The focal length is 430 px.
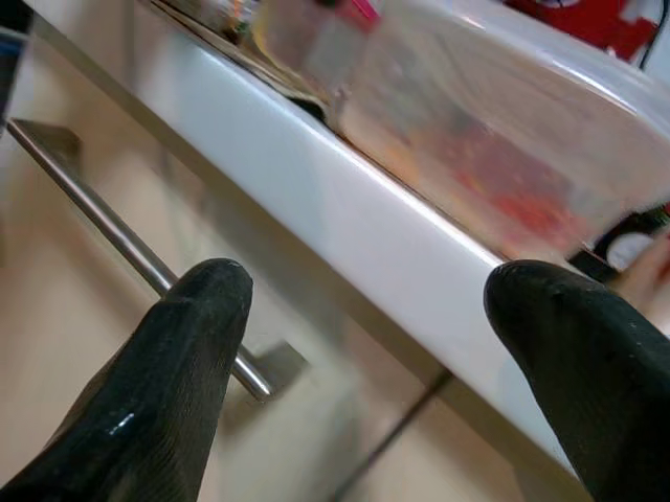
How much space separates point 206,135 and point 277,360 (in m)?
0.105

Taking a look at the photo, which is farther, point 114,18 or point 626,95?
point 114,18

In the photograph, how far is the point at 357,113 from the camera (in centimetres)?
17.3

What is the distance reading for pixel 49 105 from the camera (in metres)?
0.271

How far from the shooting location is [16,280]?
0.297 m

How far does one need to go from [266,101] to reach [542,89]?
102 millimetres

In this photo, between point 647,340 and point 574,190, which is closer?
point 647,340

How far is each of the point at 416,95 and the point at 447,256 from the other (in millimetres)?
60

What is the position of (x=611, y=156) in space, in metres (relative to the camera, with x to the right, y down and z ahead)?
(0.081, -0.026, 0.121)

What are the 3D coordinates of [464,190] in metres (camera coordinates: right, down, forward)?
(0.047, -0.020, 0.150)

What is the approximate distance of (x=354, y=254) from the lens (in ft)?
0.510

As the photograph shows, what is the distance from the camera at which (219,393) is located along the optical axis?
0.081 metres

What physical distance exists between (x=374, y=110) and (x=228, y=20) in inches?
8.53

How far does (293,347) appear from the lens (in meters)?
0.185

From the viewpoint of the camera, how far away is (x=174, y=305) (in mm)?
71

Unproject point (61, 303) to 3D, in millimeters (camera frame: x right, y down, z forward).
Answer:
(-176, 37, 271)

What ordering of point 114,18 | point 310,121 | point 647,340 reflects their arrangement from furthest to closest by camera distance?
point 114,18
point 310,121
point 647,340

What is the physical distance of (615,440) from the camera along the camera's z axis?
6.4 centimetres

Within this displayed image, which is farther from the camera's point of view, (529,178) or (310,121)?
(310,121)

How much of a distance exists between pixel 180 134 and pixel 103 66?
0.225 feet

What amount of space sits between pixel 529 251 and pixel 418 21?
8.8 centimetres

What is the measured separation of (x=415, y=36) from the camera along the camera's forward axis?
0.148 m

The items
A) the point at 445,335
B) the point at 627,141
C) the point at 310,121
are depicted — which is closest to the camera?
the point at 627,141
